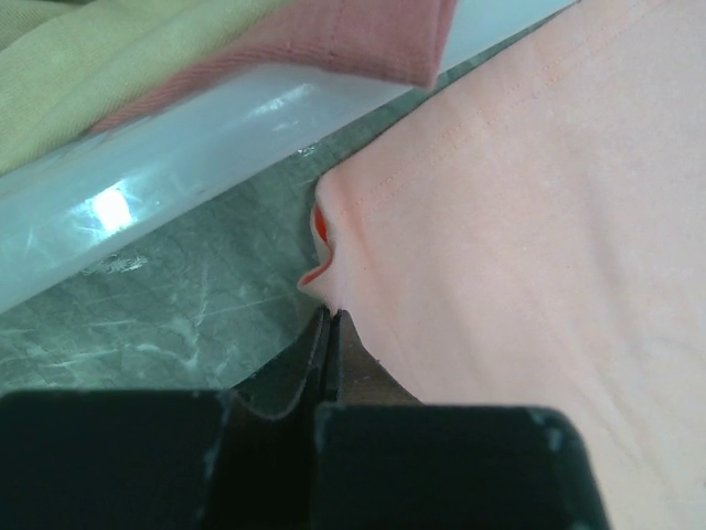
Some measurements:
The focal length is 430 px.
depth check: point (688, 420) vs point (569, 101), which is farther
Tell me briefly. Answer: It's point (688, 420).
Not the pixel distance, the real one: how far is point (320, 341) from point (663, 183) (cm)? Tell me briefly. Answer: Around 21.6 centimetres, point to point.
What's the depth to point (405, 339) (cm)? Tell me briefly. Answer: Looks like 20.6 centimetres.
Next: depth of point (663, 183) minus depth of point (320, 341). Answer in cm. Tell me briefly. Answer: It's 11.4 centimetres deeper.
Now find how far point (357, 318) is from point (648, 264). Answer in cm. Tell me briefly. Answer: Straight line: 16.7 centimetres.
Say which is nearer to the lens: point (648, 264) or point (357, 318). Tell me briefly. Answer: It looks like point (357, 318) is nearer.
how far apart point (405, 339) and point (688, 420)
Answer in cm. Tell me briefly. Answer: Somewhere around 21.5 centimetres.
